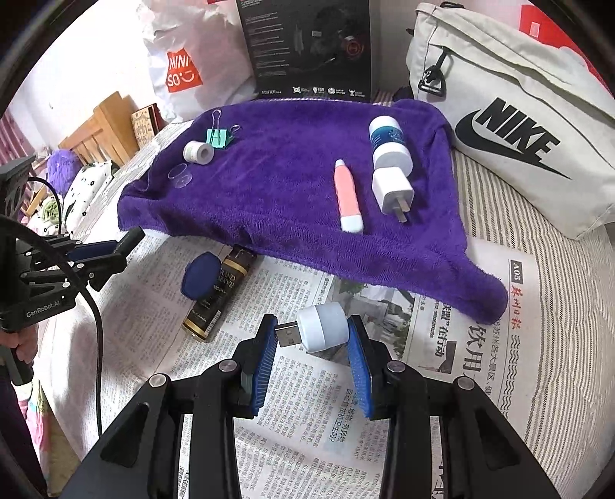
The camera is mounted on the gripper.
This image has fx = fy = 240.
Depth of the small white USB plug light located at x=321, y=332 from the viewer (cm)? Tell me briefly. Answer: Roughly 10.5 cm.
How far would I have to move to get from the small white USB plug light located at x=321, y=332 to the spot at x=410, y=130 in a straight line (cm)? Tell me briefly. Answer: Just about 24.4 cm.
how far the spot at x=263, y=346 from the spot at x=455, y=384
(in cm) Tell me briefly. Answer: About 7.6 cm.
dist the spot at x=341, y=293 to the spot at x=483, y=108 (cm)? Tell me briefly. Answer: Around 24.3 cm, point to point.
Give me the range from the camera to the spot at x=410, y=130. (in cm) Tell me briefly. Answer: Somewhere near 22.5 cm.
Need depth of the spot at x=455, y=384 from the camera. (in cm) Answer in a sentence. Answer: Its depth is about 6.5 cm.
